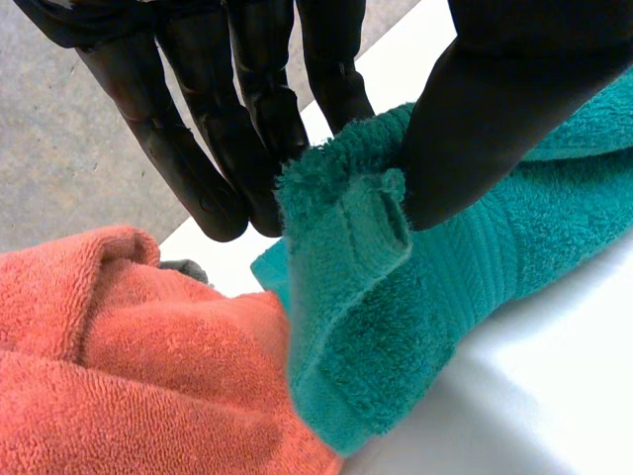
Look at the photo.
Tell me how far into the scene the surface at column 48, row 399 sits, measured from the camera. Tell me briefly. About 16.4 centimetres.
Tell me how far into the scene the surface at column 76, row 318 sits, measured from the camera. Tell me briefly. About 19.3 centimetres.
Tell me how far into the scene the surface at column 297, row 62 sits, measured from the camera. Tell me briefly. About 66.6 centimetres.
